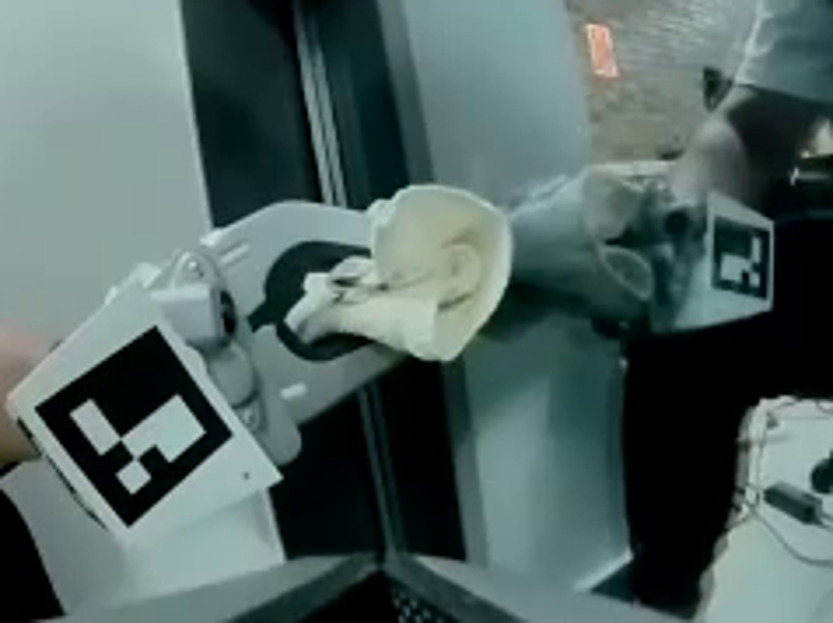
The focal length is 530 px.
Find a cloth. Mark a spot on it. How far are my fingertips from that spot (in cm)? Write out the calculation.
Where the fingertips would meet: pixel (352, 532), depth ≈ 10.7 cm
Cloth: pixel (421, 267), depth ≈ 22.6 cm
Ahead = object depth - fingertip depth = 22.6 - 10.7 = 11.9 cm
Right of the fingertips ≈ 2.3 cm
Down from the fingertips ≈ -6.0 cm
Distance = sqrt(ahead^2 + right^2 + down^2) = sqrt(11.9^2 + 2.3^2 + (-6.0)^2) = 13.5 cm
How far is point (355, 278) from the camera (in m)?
0.234
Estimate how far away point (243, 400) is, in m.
0.199
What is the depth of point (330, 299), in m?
0.240
